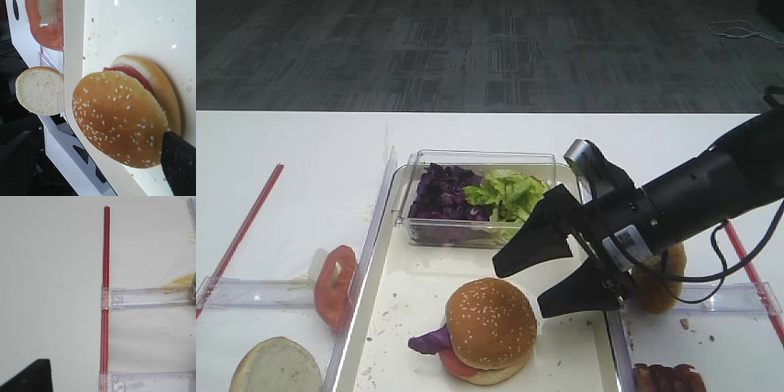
Question: The red strip near (105, 311) is on the left or the right of the end effector?
Answer: left

Question: Give me the range from the camera to the red strip near (105, 311). No need to be exact.
Answer: ~38 cm

